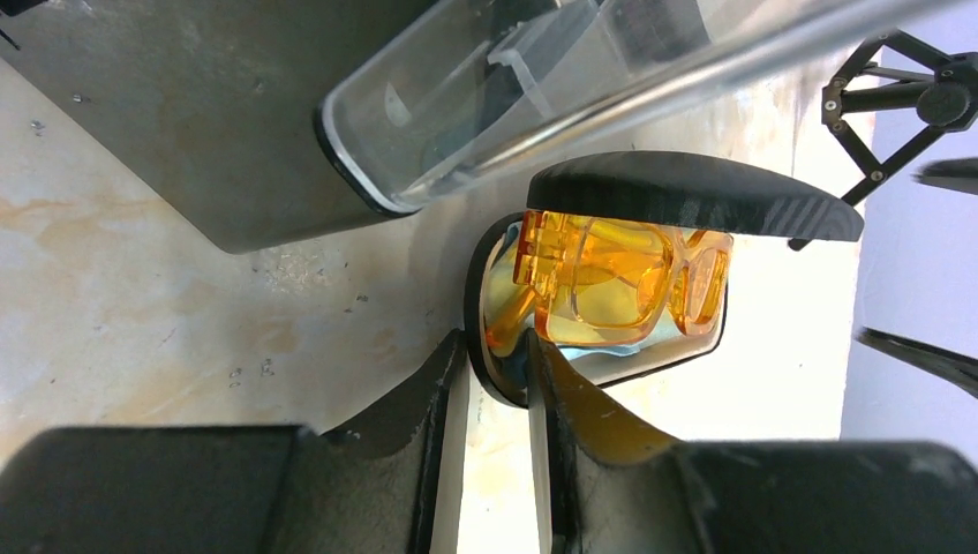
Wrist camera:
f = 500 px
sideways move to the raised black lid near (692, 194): right by 41 mm
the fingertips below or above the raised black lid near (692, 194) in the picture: below
